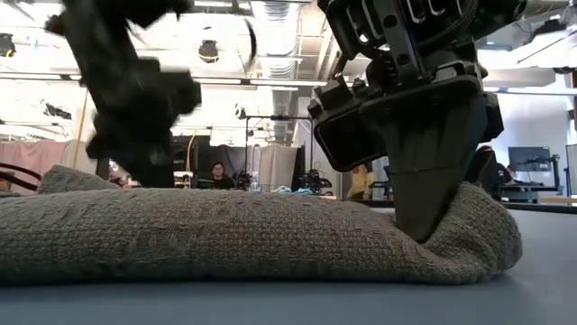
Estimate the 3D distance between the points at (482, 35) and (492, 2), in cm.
3.7
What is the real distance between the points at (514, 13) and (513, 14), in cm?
0.1
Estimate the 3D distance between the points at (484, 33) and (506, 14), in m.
0.024
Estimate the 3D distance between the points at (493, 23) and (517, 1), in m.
0.019
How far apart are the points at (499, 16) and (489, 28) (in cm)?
1.5
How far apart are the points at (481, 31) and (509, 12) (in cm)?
2.2
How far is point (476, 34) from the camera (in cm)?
25.8
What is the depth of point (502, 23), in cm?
24.1
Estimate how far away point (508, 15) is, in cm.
23.5
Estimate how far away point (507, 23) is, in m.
0.242
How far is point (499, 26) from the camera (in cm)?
24.7
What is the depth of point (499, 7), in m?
0.232
